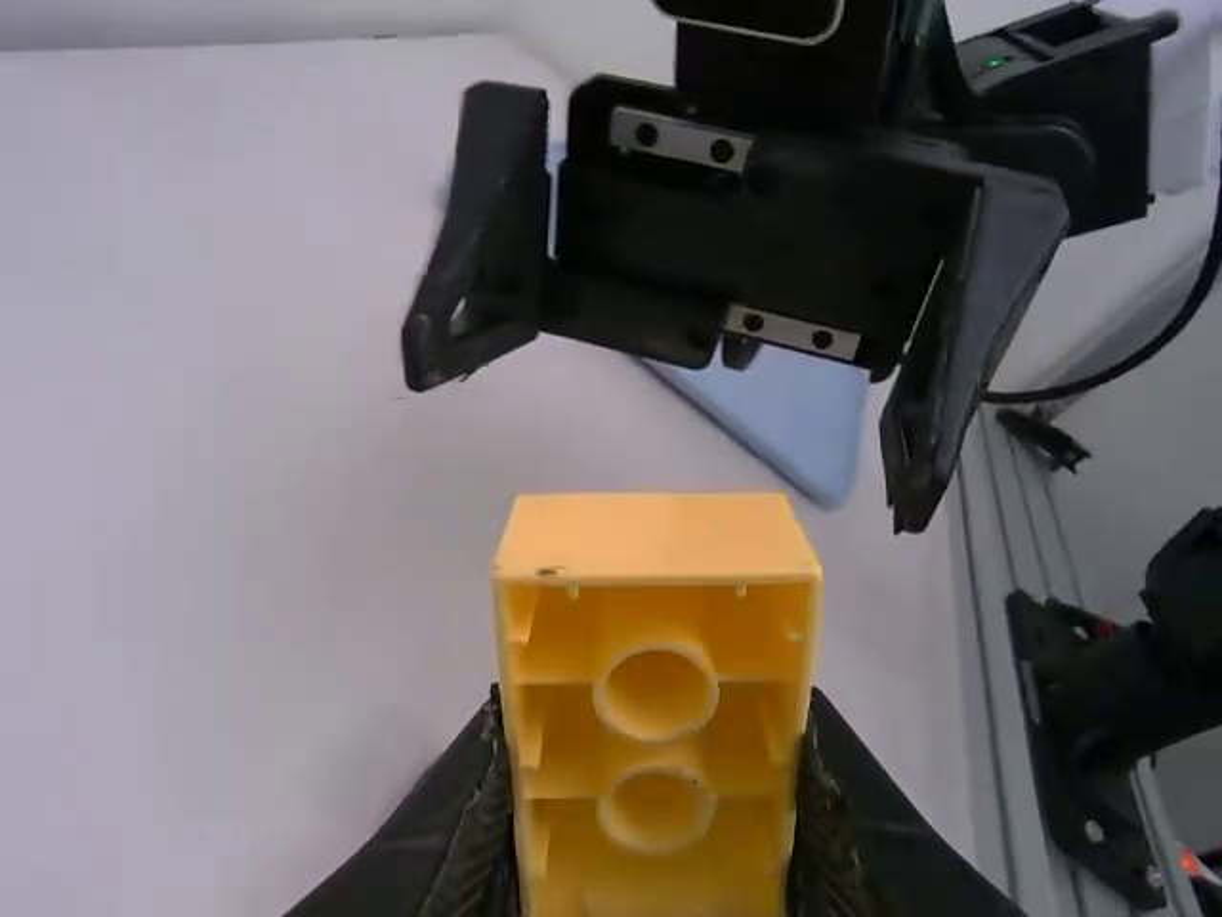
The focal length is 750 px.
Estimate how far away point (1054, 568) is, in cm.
65.9
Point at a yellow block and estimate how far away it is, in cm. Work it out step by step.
Pixel: (659, 612)
Opposite edges: (505, 705), (806, 705)
Size in pixels = 806 - 505 = 301 px
Actual size ≈ 3.1 cm
Distance from the camera = focal length × actual size / size in pixels = 750 × 3.1 / 301 = 7.7 cm
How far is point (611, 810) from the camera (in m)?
0.08
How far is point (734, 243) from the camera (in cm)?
19.1
